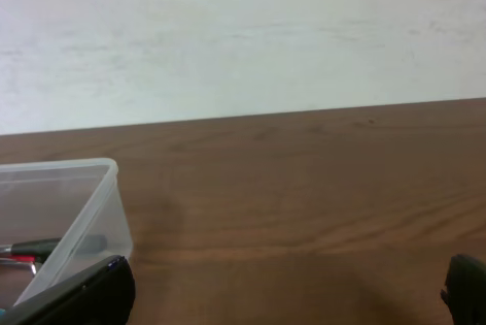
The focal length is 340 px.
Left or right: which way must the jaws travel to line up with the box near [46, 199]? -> Left
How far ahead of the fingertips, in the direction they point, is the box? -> Approx. 20.2 cm
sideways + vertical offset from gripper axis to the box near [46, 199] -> Left by 23.0 cm, down by 9.6 cm
